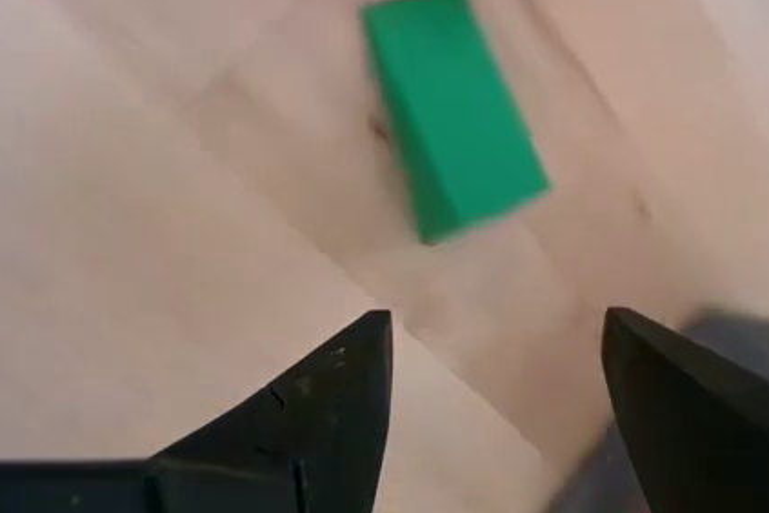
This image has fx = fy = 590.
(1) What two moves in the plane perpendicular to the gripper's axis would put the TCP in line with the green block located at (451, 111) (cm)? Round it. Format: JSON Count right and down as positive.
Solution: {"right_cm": -1, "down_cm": -4}
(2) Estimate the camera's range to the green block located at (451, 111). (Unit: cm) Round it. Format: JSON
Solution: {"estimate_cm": 14}
